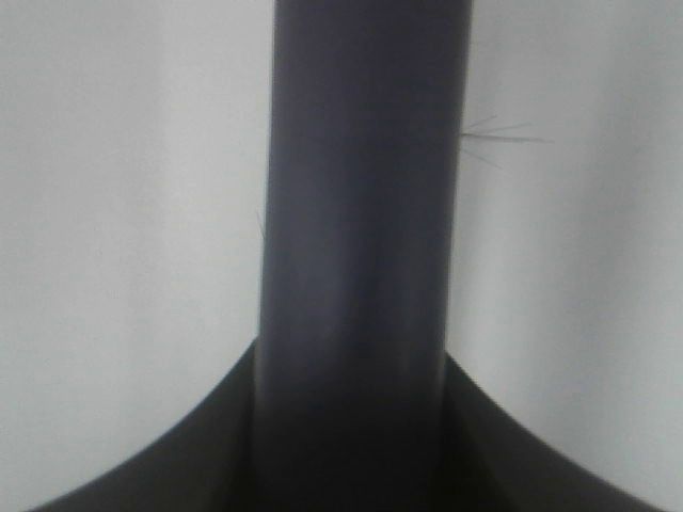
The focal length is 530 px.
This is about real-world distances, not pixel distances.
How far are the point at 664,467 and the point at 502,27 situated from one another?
10.05 inches

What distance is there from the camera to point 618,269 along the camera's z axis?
27.5 cm

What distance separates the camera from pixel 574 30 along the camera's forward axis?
0.249 m

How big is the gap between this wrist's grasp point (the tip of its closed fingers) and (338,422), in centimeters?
3.9

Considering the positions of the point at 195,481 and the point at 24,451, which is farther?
the point at 24,451

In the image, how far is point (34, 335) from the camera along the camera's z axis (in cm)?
26.1

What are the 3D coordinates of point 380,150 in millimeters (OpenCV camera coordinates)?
(6, -13, 81)

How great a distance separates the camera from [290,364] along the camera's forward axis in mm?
84

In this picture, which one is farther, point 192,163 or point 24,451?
point 24,451

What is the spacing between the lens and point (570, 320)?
0.916 ft

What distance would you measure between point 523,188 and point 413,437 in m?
0.202

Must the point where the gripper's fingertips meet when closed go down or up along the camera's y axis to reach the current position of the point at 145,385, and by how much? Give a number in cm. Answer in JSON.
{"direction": "down", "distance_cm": 4.3}

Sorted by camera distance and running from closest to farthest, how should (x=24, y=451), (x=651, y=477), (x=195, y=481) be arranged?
1. (x=195, y=481)
2. (x=24, y=451)
3. (x=651, y=477)

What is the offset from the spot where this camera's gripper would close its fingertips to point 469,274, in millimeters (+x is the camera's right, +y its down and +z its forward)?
(64, -12, 150)

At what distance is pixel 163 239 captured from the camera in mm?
256

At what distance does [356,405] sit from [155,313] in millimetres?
204

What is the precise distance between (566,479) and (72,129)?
0.798 ft

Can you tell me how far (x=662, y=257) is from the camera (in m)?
0.276

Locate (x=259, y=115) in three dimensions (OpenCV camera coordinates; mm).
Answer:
(-38, -56, 247)

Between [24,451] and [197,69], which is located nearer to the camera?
[197,69]

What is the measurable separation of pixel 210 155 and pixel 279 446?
186 mm

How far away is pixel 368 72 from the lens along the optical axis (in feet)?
0.263

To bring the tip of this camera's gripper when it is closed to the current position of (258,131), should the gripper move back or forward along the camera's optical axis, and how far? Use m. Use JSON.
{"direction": "forward", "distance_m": 0.128}

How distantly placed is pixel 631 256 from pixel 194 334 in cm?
22.4

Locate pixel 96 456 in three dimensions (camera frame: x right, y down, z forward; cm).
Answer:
(-12.5, 11.2, 27.6)

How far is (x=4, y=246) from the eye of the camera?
25.1 centimetres

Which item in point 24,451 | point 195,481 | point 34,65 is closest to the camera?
point 195,481
